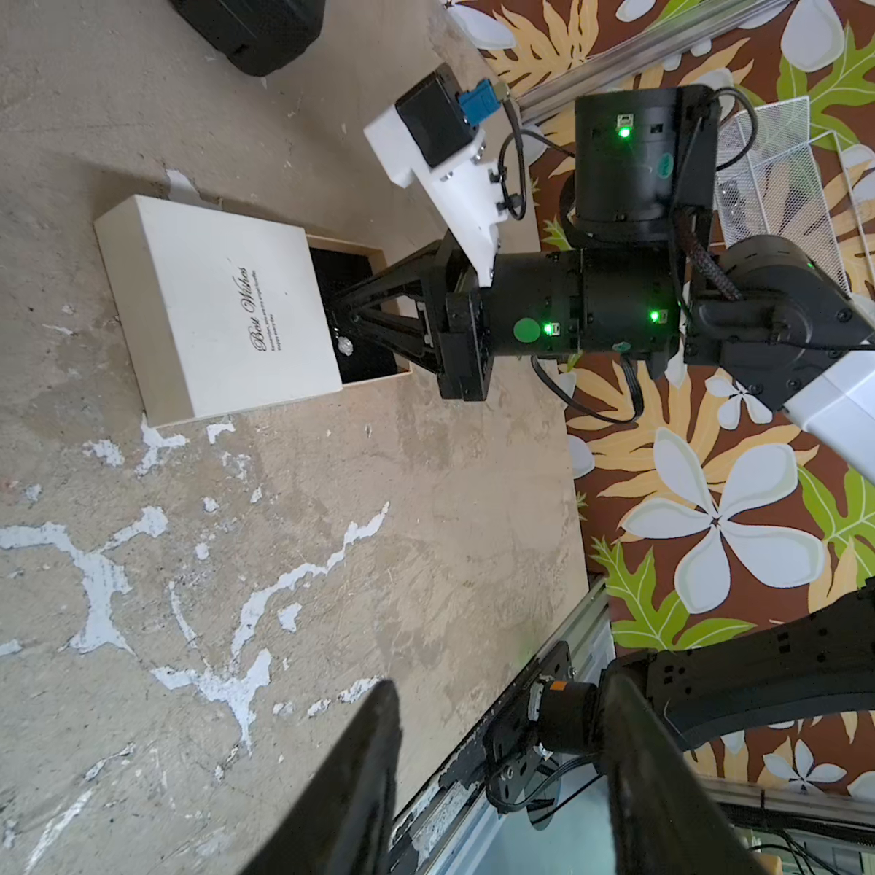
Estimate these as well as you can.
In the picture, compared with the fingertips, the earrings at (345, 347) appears higher.
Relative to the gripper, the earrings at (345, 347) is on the left.
